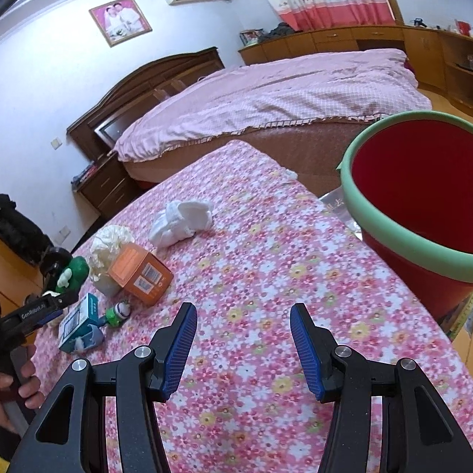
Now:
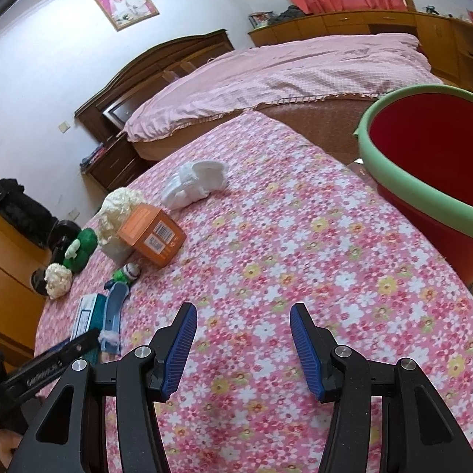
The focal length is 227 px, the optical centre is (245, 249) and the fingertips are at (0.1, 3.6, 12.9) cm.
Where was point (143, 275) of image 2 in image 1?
[133, 312]
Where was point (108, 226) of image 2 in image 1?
[99, 264]
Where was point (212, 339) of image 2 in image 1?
[199, 377]
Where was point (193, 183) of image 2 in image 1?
[179, 223]
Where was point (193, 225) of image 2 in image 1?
[179, 265]
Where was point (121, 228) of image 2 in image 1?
[111, 267]
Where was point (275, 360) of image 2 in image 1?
[255, 398]
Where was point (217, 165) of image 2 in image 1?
[202, 205]
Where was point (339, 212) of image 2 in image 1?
[317, 258]
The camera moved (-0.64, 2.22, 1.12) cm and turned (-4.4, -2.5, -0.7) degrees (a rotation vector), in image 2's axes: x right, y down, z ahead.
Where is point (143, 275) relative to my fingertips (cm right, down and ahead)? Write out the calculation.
In image 1: (133, 312)
Lens distortion: too large to triangulate
Depth ~ 22.0 cm
Right of the camera ~ -10.7 cm
Down from the camera ~ 2.7 cm
From the fingertips = (right, down, depth) - fingertips = (-10.7, 2.7, 22.0) - (0.1, 3.6, 12.9) = (-10.8, -0.9, 9.1) cm
Would the fingertips close on that exact spot? no
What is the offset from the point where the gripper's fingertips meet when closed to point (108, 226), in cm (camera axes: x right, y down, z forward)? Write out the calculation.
In image 1: (99, 264)
Lens distortion: too large to triangulate
Depth ~ 20.9 cm
Right of the camera ~ -14.5 cm
Down from the camera ~ -2.4 cm
From the fingertips = (right, down, depth) - fingertips = (-14.5, -2.4, 20.9) - (0.1, 3.6, 12.9) = (-14.6, -6.0, 8.0) cm
Would the fingertips close on that exact spot? no
